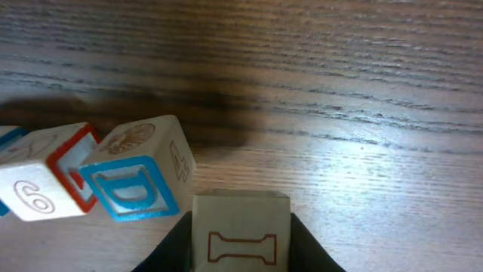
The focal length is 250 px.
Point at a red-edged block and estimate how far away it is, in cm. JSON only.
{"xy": [44, 188], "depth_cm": 9.0}
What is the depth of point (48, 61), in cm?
9.6
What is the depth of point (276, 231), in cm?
7.4
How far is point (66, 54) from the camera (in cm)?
9.5
